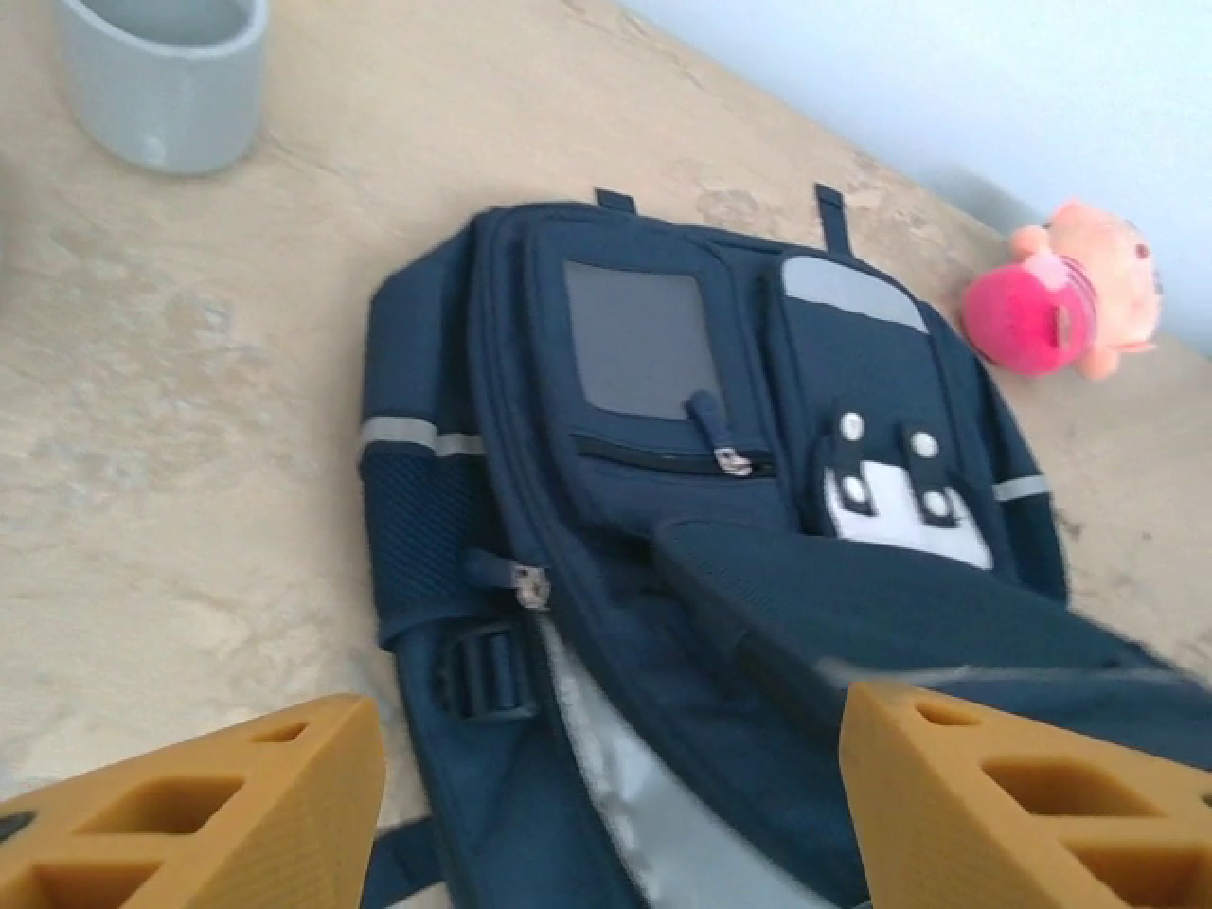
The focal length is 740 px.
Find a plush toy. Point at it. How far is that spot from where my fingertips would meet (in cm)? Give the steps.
Where the fingertips would meet: pixel (614, 729), depth ≈ 9.3 cm
Plush toy: pixel (1074, 302), depth ≈ 51.6 cm
Ahead = object depth - fingertip depth = 51.6 - 9.3 = 42.3 cm
Right of the fingertips ≈ 33.2 cm
Down from the fingertips ≈ -14.1 cm
Distance = sqrt(ahead^2 + right^2 + down^2) = sqrt(42.3^2 + 33.2^2 + (-14.1)^2) = 55.6 cm
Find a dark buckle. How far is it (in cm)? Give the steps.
Position in the image: (485, 686)
Edges: (475, 627), (492, 720)
Size in pixels = sqrt((492 - 475)^2 + (720 - 627)^2) = 95 px
True size ≈ 3.2 cm
Depth = focal length * true size / size in pixels = 740 * 3.2 / 95 = 24.9 cm
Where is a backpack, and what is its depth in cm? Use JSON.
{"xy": [588, 510], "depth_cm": 27.2}
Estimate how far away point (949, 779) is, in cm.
6.6
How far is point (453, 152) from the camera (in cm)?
40.9
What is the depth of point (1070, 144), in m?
0.593
